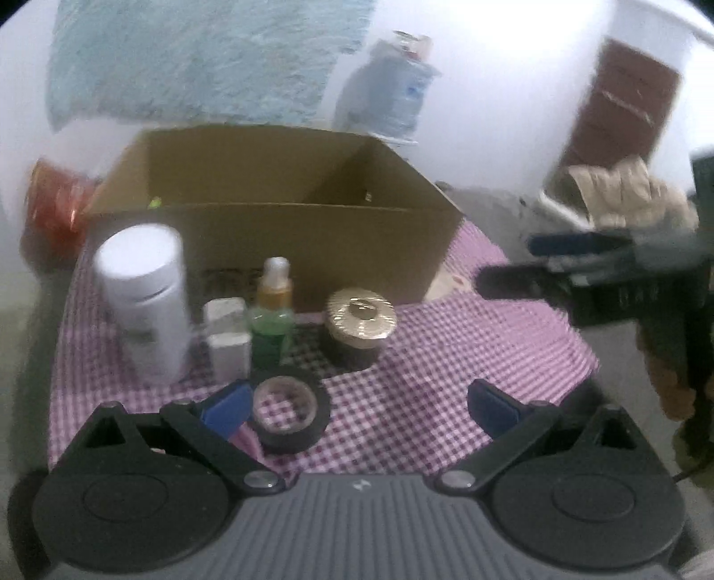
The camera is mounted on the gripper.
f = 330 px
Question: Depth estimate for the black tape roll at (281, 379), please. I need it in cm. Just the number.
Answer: 22.7

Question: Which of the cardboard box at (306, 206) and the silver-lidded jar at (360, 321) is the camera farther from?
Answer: silver-lidded jar

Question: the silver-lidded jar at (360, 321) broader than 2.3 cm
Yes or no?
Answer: Yes

